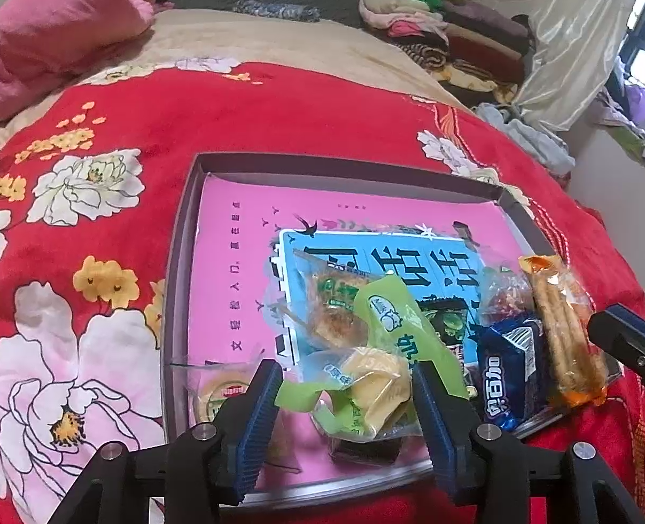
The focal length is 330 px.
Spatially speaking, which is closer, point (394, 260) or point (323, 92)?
point (394, 260)

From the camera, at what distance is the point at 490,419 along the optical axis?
0.14m

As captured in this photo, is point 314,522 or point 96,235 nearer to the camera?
point 314,522

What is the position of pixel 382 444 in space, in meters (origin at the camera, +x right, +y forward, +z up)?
(0.024, 0.123, -0.077)

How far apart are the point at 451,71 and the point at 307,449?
1706mm

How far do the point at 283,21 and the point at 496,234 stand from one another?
1.38 meters

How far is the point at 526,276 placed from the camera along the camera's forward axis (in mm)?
205

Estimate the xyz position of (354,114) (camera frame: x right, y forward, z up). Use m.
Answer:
(0.040, 0.415, 0.200)

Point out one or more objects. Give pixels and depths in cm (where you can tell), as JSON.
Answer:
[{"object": "orange cracker packet", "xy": [566, 334], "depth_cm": 14.8}, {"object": "red flowered blanket", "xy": [90, 142], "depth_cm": 24.5}, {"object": "shallow grey tray", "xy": [181, 259], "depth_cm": 17.2}, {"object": "blue biscuit packet", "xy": [510, 372], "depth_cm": 14.2}, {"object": "clear wrapper", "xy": [376, 388]}, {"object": "green packet", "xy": [400, 323], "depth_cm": 13.6}]

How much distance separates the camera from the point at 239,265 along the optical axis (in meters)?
0.20

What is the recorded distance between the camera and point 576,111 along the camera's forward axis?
1070mm

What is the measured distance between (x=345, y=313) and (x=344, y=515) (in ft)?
0.31

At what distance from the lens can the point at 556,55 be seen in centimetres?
109.1

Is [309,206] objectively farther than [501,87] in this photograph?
No

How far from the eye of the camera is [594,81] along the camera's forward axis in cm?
97.0

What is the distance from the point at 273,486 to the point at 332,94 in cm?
48.2

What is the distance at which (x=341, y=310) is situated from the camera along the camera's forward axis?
15.9 centimetres

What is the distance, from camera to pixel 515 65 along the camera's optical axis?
1.34m
